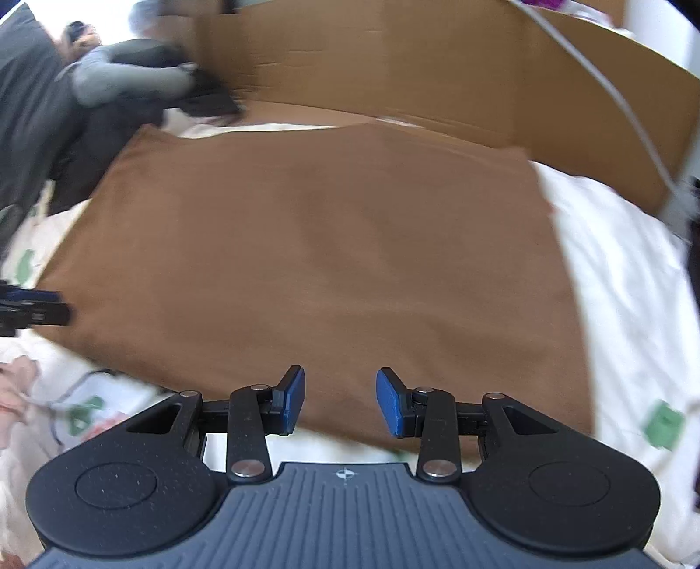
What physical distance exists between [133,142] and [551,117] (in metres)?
0.586

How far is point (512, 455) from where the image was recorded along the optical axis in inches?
2.24

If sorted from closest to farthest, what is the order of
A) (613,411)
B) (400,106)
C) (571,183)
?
(613,411)
(571,183)
(400,106)

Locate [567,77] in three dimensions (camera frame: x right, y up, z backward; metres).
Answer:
(0.247, 0.252, -0.244)

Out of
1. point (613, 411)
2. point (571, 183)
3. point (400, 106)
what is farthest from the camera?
point (400, 106)

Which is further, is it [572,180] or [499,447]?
[572,180]

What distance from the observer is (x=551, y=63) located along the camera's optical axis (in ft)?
0.807

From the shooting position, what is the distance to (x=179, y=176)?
13.35 inches

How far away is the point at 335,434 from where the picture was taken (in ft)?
0.570

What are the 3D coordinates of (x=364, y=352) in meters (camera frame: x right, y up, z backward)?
(0.008, -0.033, -0.198)

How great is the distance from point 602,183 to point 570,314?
0.796 feet

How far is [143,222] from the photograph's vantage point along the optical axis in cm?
28.9

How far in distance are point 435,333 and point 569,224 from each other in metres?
0.188

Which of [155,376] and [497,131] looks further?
[497,131]

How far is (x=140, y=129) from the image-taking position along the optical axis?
0.379 meters

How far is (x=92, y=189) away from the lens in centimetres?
36.0

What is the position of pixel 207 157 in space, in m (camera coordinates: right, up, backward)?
(-0.183, 0.179, -0.359)

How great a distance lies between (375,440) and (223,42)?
0.740 metres

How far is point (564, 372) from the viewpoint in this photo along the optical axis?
0.174m

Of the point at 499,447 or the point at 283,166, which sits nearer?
the point at 499,447

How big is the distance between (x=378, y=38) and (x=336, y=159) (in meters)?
0.235

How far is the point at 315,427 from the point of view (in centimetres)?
17.5

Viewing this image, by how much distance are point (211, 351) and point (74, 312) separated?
0.176 m
